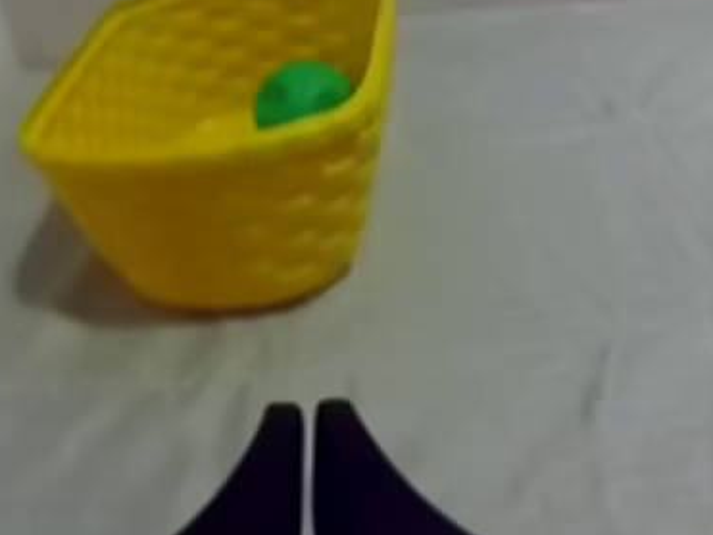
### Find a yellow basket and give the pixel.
198,197

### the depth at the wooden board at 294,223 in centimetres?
The camera can't see the wooden board from here.

